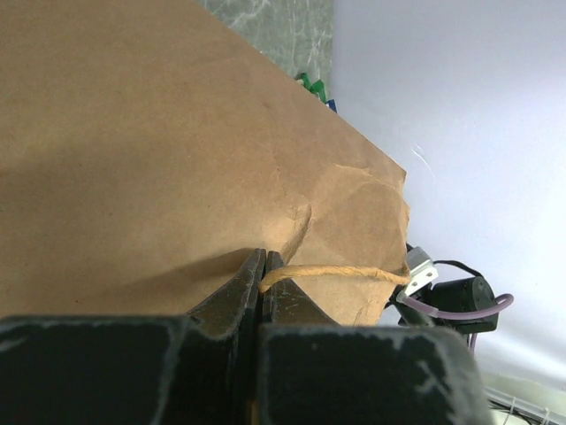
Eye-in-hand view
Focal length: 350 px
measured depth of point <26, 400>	0.031 m.
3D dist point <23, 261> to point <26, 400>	0.093 m.
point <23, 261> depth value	0.105 m.
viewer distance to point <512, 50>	0.625 m.
